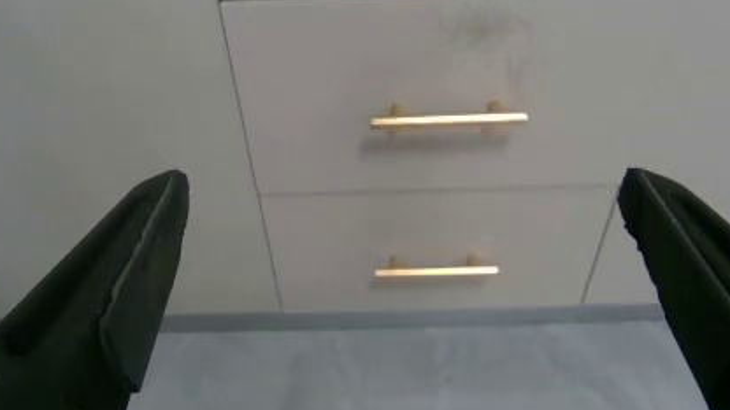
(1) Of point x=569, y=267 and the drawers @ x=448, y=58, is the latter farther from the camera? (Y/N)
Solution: N
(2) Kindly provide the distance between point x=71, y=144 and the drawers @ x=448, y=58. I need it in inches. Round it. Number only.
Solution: 15
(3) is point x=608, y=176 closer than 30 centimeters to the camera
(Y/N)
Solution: N
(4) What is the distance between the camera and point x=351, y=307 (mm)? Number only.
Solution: 806
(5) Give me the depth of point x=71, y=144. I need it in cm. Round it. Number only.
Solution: 59
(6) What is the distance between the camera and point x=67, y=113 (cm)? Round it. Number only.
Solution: 56
